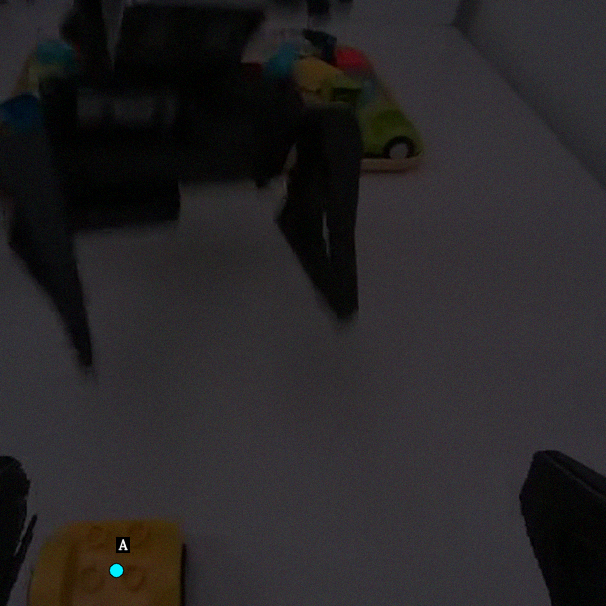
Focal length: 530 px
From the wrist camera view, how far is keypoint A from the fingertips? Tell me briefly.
approx 14.8 centimeters
